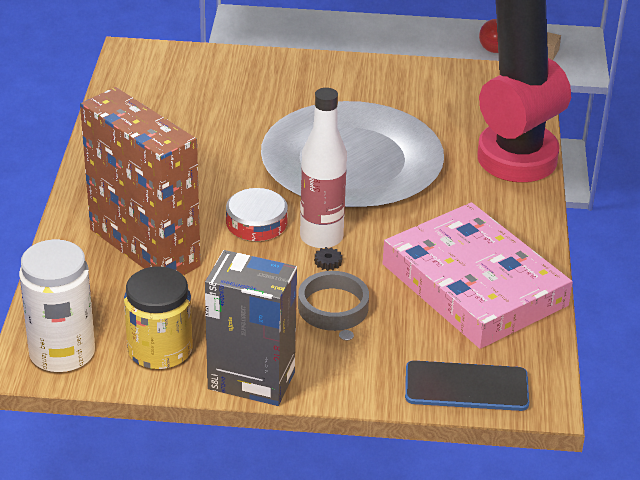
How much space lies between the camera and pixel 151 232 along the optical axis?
2028 millimetres

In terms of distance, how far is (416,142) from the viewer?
91.24 inches

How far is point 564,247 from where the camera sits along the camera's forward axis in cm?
214.6

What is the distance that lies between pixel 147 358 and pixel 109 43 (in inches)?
30.92

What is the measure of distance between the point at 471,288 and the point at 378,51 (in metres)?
1.589

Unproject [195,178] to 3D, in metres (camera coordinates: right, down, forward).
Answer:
(-0.160, -0.079, 1.998)

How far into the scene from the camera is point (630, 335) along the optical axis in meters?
3.284

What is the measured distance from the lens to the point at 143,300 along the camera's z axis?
6.136 feet

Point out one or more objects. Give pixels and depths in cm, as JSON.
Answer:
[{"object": "jar", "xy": [158, 317], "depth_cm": 187.5}]

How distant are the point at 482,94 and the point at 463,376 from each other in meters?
0.487

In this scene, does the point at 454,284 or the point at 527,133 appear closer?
the point at 454,284

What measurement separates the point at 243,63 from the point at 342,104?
207 millimetres

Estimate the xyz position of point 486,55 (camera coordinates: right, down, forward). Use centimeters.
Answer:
(37.6, -41.6, 351.4)

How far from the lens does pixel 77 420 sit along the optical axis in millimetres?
3044

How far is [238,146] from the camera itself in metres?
2.316

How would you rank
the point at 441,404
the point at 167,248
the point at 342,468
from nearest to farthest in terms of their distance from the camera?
the point at 441,404 < the point at 167,248 < the point at 342,468

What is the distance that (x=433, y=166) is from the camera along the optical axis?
7.433ft
